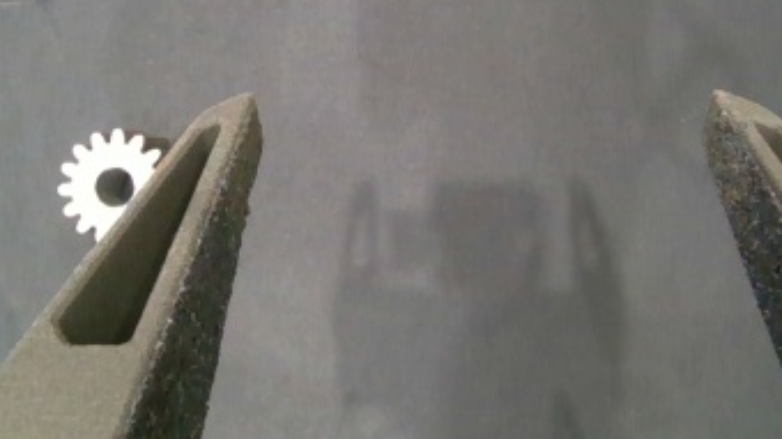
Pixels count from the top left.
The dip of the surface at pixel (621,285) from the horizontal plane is 0°.
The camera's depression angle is 84°.
